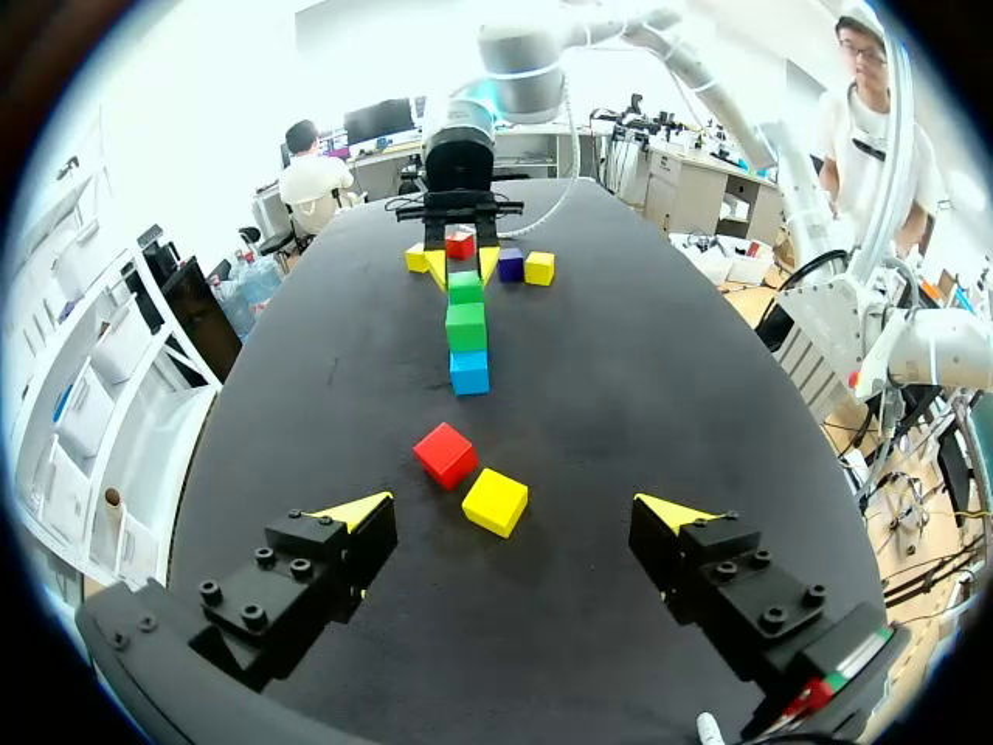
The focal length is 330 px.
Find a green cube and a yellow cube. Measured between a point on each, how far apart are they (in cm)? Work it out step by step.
Green cube: pixel (467, 318), depth ≈ 26.0 cm
Yellow cube: pixel (494, 503), depth ≈ 19.1 cm
Offset across the image ≈ 12.8 cm
Depth offset = 26.0 − 19.1 = 6.9 cm
Straight-line distance = √(offset across the image² + depth offset²) = √(12.8² + 6.9²) = 14.5 cm
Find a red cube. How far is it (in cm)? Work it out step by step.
Pixel: (446, 453)
Opposite edges: (428, 434), (465, 476)
Size in the image = √((465 − 428)² + (476 − 434)²) = 56 px
Actual size ≈ 3.9 cm
Depth = focal length × actual size / size in the image = 330 × 3.9 / 56 = 23.0 cm
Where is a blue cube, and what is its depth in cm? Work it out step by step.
Pixel: (467, 365)
Opposite edges: (467, 353), (471, 393)
Size in the image = √((471 − 467)² + (393 − 353)²) = 40 px
Actual size ≈ 3.4 cm
Depth = focal length × actual size / size in the image = 330 × 3.4 / 40 = 28.1 cm
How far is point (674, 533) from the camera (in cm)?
7.4
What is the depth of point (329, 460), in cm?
24.1
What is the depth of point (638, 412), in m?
0.264
